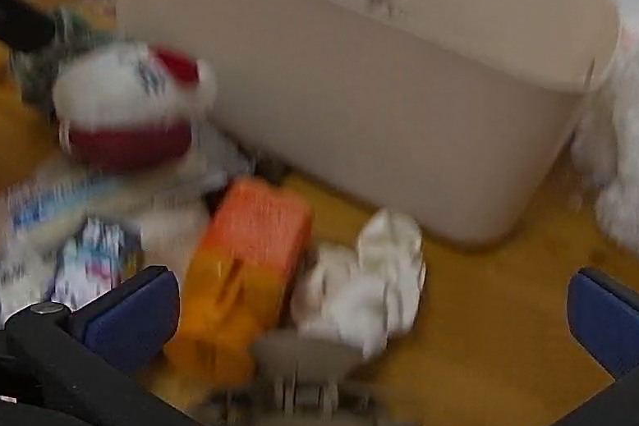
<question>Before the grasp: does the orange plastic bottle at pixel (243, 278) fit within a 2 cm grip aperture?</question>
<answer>No.</answer>
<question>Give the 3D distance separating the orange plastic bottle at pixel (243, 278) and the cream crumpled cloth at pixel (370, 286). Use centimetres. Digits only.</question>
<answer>5.2</answer>
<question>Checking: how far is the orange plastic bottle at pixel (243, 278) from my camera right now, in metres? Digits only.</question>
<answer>0.223</answer>
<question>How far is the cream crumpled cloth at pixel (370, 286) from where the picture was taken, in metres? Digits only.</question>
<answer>0.241</answer>
